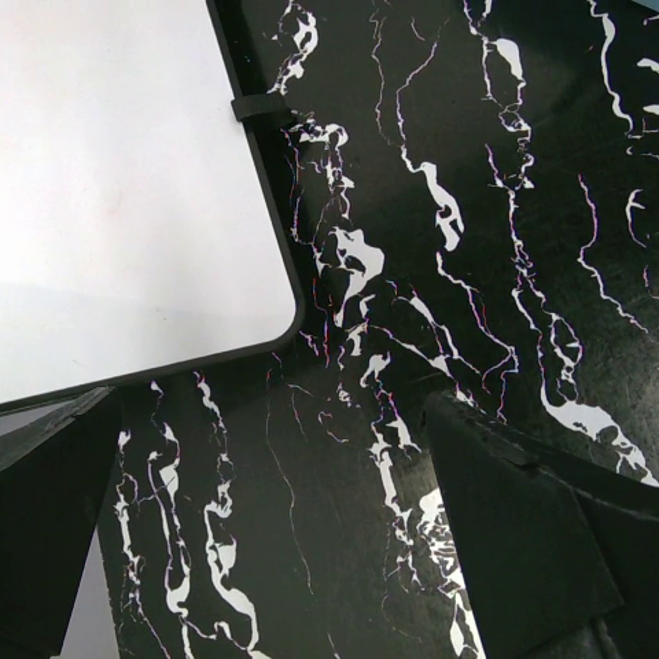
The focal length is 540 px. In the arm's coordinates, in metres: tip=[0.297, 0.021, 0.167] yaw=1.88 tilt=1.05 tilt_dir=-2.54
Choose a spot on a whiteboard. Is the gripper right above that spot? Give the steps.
Whiteboard: at (102, 246)
Going straight down, the gripper lands at: (406, 400)
Offset right in the picture ≈ -0.138 m
Offset up in the picture ≈ 0.079 m
Picture right, in the arm's axes = (cos(yaw), sin(yaw)) = (cos(1.88), sin(1.88)) = (-0.304, 0.953)
Picture up, in the arm's axes = (-sin(yaw), cos(yaw)) = (-0.953, -0.304)
Move = offset right × picture right + offset up × picture up = -0.138 × (-0.304, 0.953) + 0.079 × (-0.953, -0.304) = (-0.033, -0.156) m
New position = tip + move = (0.297, 0.021) + (-0.033, -0.156) = (0.264, -0.135) m
Length of the move = √((-0.033)² + (-0.156)²) = 0.159 m
Lined up (within 0.02 m)? 0.159 ≥ 0.02, so no
